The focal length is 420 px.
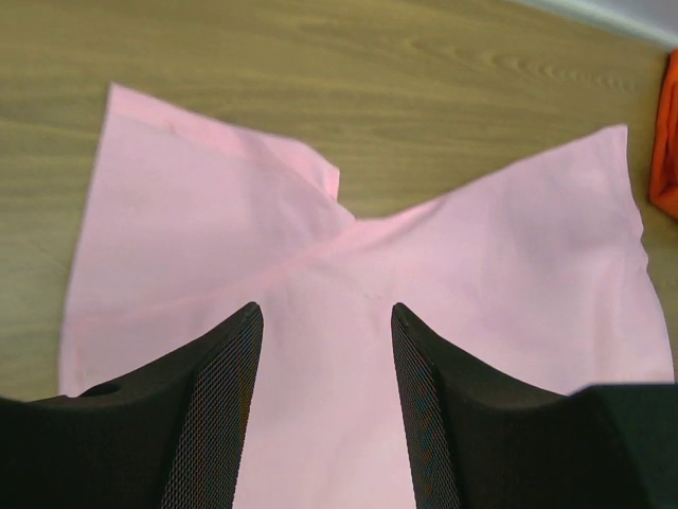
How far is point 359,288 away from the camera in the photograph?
29.9cm

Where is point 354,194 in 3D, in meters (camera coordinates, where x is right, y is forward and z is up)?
(0.009, 0.302, 0.047)

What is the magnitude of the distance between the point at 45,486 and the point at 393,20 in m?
0.360

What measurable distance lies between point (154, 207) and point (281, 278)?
0.088 meters

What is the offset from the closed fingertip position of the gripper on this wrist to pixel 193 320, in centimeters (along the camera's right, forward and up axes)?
(-8.2, 9.7, -1.8)

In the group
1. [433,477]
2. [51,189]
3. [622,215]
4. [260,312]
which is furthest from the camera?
[622,215]

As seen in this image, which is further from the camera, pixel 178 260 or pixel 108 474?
pixel 178 260

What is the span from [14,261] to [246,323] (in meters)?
0.163

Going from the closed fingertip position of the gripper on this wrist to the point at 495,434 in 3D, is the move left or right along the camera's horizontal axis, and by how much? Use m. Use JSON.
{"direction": "right", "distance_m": 0.024}

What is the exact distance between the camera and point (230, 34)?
0.264m

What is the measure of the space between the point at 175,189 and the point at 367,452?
0.220 m

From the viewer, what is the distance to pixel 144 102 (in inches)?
9.39

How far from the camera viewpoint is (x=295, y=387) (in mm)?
274

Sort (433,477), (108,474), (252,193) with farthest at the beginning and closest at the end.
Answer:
(252,193), (433,477), (108,474)

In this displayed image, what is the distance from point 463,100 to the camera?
1.172ft

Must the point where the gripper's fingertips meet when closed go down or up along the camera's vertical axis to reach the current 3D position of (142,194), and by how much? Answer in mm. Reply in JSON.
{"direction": "up", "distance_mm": 56}

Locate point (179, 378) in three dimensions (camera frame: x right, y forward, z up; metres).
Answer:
(-0.032, 0.081, -0.023)

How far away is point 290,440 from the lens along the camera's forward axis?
0.270 m

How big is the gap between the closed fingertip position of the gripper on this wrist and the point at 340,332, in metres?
0.145

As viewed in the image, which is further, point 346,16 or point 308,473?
point 346,16

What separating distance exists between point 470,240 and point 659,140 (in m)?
0.338

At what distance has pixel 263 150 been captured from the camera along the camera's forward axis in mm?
271

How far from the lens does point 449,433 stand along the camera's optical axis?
0.223ft

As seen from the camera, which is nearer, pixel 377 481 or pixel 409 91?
pixel 377 481

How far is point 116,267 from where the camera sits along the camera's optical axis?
22.8cm

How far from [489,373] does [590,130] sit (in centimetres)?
45.9

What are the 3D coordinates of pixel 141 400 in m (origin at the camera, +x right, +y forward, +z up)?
(-0.032, 0.066, -0.022)
